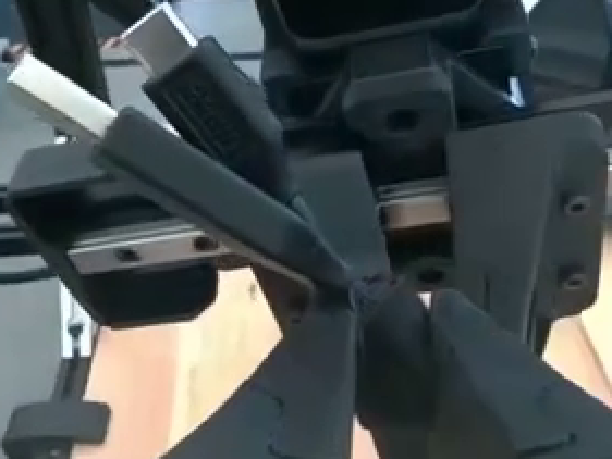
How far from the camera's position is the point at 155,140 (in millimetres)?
91

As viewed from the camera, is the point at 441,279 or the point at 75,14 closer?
the point at 441,279

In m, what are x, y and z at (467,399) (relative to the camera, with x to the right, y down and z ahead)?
(0.017, 0.018, 0.076)

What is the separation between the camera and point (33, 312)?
1.64m

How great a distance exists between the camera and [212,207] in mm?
93

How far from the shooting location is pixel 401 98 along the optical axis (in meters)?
0.15

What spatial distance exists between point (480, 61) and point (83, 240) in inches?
3.89

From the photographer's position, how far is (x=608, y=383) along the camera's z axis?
445mm

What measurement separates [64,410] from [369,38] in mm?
361

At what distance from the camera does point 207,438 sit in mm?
63

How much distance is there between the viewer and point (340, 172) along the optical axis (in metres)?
0.14

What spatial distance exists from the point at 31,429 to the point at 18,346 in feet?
4.04

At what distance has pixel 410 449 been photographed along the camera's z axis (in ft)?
0.32

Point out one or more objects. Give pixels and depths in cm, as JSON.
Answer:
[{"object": "black plug", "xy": [194, 96], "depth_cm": 9.6}]

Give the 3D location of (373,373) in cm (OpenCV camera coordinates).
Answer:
(0.9, 2.0, 9.9)

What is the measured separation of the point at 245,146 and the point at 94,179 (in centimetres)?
6.4

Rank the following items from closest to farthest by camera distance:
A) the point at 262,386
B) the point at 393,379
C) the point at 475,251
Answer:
1. the point at 262,386
2. the point at 393,379
3. the point at 475,251

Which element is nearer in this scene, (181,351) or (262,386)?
(262,386)
